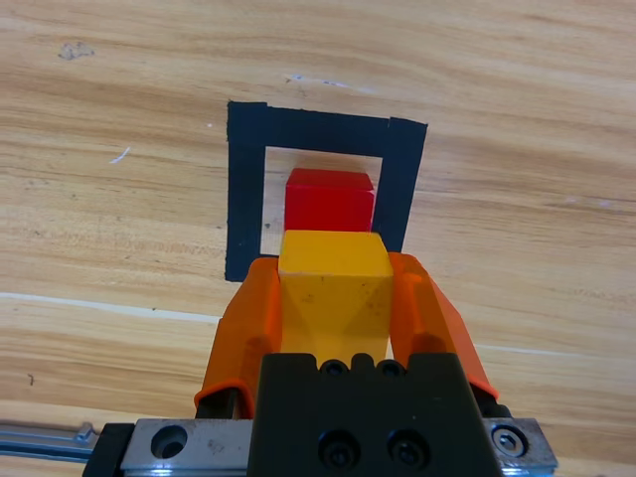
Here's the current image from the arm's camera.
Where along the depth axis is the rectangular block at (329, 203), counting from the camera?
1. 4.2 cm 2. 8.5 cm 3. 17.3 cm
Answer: 3
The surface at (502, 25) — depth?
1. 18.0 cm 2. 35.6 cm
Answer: 1
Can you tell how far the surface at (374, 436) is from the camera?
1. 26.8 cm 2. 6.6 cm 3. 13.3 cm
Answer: 2
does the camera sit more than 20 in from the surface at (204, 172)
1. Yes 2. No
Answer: 2
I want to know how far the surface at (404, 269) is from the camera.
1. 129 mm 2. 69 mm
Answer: 1
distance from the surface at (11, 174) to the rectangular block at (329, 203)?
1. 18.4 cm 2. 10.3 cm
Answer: 1
